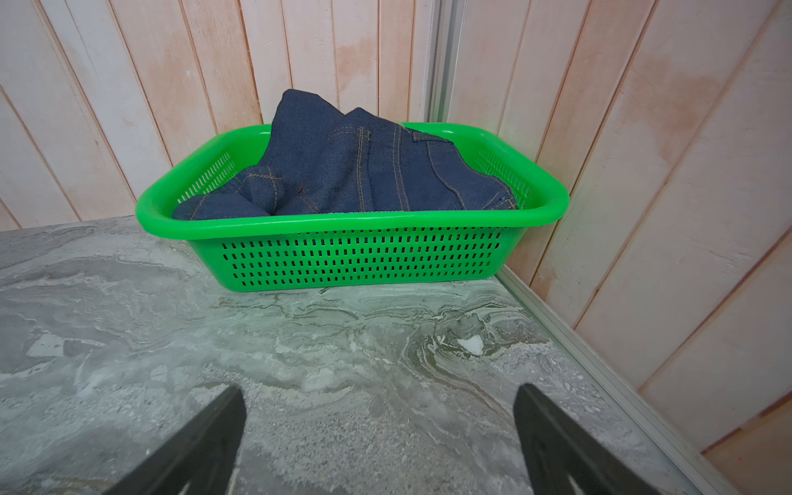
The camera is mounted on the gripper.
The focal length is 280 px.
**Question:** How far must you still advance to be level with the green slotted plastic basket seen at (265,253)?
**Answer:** Approx. 14.3 cm

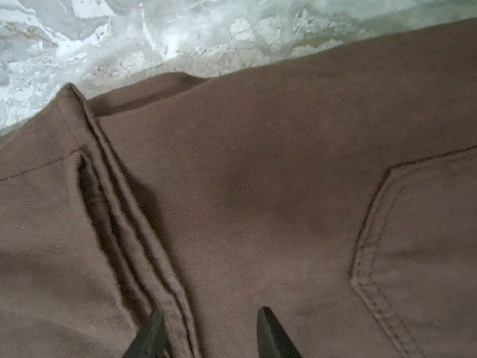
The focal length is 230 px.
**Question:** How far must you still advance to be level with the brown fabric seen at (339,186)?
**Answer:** Approx. 4.9 cm

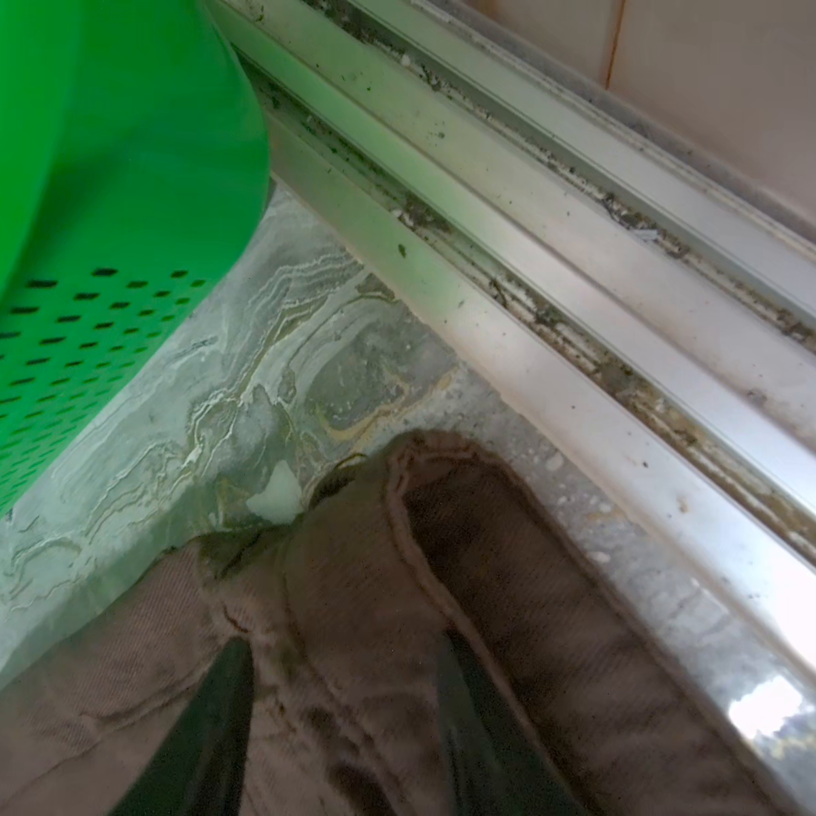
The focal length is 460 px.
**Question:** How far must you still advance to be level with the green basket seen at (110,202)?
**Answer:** Approx. 3.1 cm

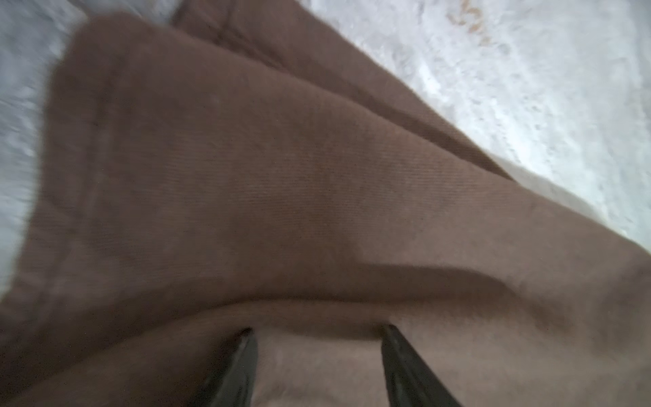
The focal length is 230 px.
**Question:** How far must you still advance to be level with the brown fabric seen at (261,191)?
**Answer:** Approx. 2.6 cm

